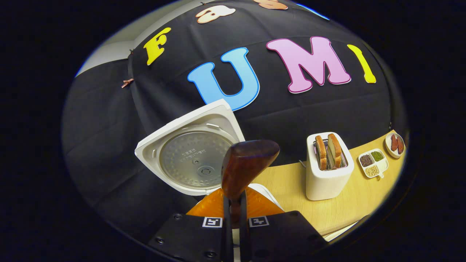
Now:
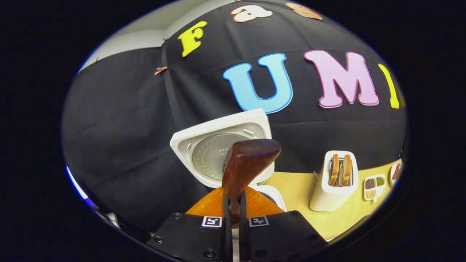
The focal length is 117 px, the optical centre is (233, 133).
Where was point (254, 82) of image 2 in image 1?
[219, 80]
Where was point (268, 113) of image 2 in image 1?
[237, 109]
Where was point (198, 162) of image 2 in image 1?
[169, 169]
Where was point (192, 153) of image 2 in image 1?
[160, 160]
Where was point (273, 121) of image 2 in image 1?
[244, 116]
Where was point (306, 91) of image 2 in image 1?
[273, 80]
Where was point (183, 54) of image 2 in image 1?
[148, 63]
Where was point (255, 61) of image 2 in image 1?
[218, 58]
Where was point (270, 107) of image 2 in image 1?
[239, 103]
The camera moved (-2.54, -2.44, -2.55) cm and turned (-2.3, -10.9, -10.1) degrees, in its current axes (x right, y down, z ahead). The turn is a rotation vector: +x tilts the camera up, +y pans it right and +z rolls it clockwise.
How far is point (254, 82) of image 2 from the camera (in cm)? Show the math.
Match in image 1: (219, 80)
Lens distortion: too large to triangulate
Depth by eye ≈ 51.7 cm
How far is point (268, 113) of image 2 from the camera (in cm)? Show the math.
Match in image 1: (237, 109)
Lens distortion: small
Without the rotation = (237, 109) rotated by (2.3, 10.9, 10.1) degrees = (265, 106)
Parallax in y = 106 - 113 = -7 px, too small to triangulate
Depth by eye ≈ 55.1 cm
